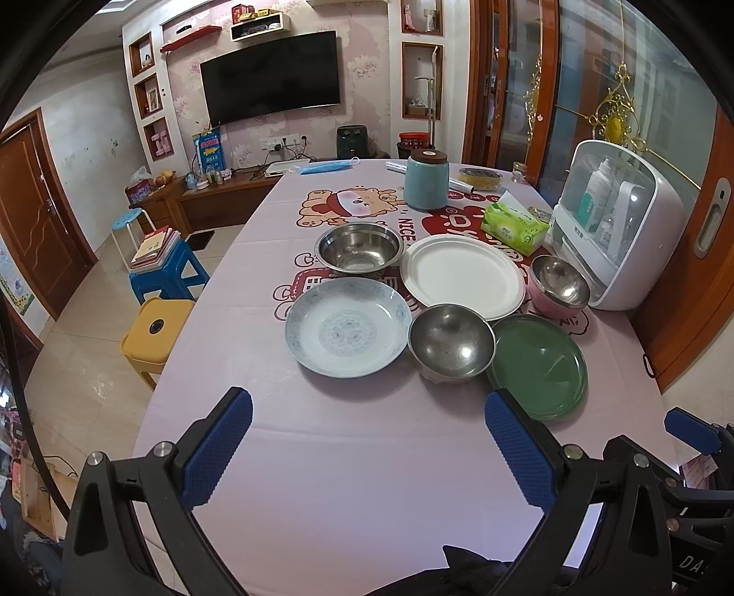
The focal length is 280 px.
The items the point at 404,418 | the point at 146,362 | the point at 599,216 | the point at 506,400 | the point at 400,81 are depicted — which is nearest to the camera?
the point at 506,400

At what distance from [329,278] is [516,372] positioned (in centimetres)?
34.4

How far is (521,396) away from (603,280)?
27.6 cm

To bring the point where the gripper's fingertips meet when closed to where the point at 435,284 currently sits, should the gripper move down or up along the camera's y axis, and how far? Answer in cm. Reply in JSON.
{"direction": "up", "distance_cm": 8.2}

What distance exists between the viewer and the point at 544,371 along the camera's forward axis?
343mm

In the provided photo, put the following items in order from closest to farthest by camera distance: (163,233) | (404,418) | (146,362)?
(404,418) < (146,362) < (163,233)

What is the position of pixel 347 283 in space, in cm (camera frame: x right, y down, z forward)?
(-2.9, -4.5, 44.8)

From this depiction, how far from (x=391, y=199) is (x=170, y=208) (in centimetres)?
208.8

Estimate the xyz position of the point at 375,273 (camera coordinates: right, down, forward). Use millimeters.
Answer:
(15, -60, 441)

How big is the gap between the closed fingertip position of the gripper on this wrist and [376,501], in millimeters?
213

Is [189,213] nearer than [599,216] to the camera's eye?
No

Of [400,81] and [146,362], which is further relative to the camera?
[400,81]

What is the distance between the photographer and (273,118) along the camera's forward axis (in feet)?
5.852

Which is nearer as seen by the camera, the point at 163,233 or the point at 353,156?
the point at 163,233

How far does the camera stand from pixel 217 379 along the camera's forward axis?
0.363 meters

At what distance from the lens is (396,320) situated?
413 mm

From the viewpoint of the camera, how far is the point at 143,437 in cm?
29.0

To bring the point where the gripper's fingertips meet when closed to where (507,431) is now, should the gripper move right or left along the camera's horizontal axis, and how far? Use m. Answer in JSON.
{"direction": "right", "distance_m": 0.053}

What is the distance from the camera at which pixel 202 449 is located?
6.8 cm

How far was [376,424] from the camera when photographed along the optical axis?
0.320 m

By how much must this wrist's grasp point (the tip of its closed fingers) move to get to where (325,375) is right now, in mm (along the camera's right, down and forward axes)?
(-49, 45, 209)

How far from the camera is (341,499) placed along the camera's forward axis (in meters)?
0.259

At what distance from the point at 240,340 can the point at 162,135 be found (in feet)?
8.663

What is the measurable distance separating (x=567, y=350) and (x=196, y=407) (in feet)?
1.825

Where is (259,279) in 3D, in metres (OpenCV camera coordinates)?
(-0.200, -0.059, 0.504)

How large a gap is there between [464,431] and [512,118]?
4.404 ft

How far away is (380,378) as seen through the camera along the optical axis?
36.2 cm
